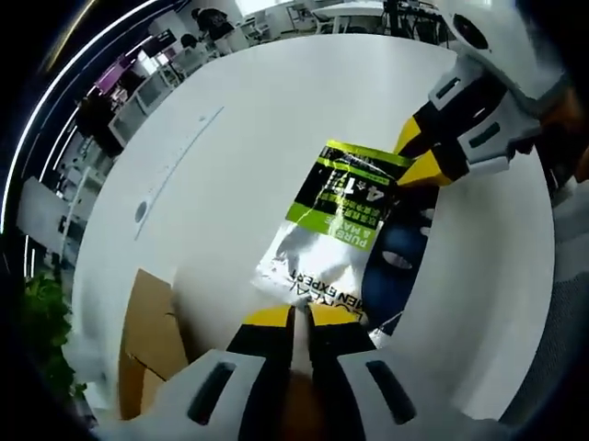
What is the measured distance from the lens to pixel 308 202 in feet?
0.56

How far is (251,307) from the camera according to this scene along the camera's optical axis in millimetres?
149

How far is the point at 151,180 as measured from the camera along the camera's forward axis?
28.8 centimetres

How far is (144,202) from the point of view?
10.49 inches

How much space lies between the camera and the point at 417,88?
202 millimetres

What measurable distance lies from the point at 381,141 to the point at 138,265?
367 mm

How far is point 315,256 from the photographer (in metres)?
0.15

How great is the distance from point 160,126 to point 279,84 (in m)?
0.40

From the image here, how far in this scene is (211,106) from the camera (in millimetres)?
332

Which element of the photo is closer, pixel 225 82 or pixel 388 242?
pixel 388 242

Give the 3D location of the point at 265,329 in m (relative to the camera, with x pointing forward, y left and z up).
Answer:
(0.074, 0.016, -0.048)

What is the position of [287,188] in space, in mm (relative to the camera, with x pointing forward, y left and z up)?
(186, 13, 29)

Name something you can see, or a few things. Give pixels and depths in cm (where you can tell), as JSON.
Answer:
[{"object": "pouch", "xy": [337, 230], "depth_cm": 15.3}, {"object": "box", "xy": [148, 332]}]

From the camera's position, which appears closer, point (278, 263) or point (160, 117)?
point (278, 263)

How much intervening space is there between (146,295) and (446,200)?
0.855 feet

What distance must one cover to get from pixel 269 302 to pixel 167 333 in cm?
8.6

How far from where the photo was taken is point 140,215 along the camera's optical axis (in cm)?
25.8

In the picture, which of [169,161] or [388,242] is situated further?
[169,161]
